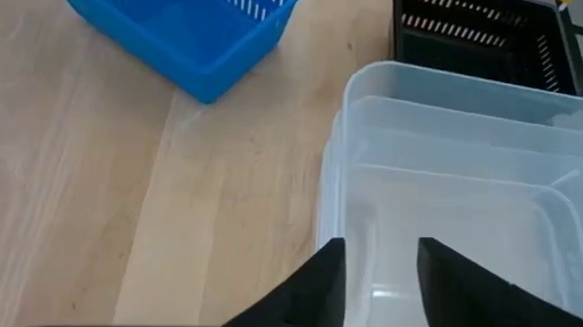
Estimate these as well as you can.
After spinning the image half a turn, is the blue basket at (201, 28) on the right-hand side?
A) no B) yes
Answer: B
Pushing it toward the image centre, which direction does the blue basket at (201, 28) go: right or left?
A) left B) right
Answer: B
